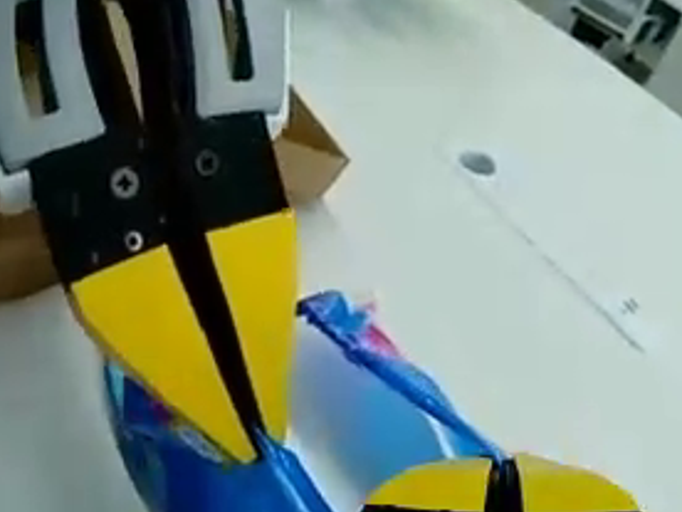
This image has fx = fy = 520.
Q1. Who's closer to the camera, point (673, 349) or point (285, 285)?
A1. point (285, 285)

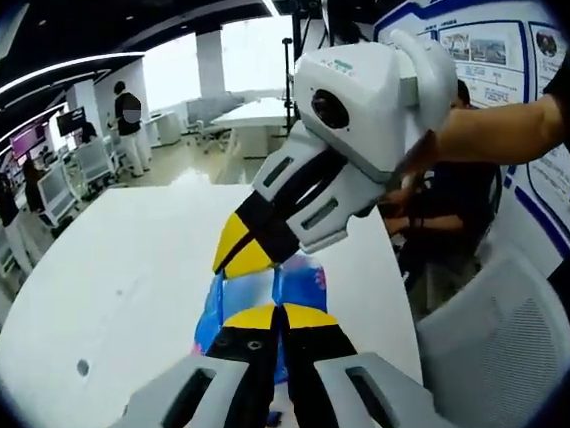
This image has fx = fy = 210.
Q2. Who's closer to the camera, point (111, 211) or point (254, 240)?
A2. point (254, 240)

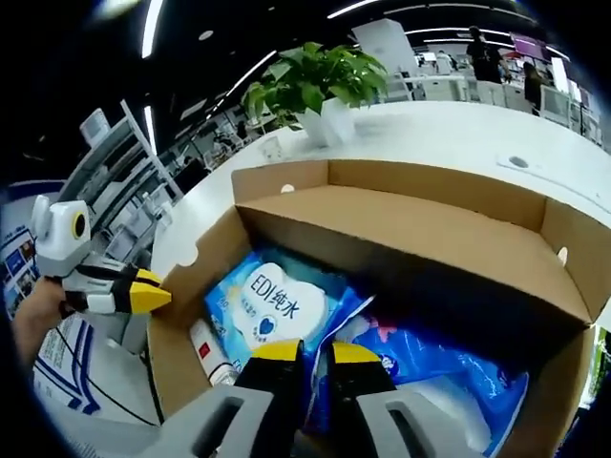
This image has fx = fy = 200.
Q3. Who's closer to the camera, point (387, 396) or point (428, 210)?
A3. point (387, 396)

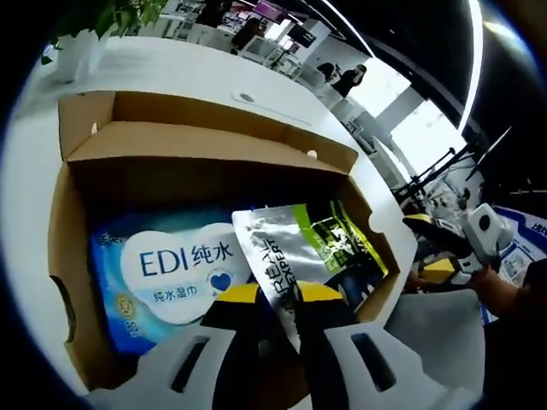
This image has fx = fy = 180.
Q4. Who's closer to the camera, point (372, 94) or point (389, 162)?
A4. point (389, 162)

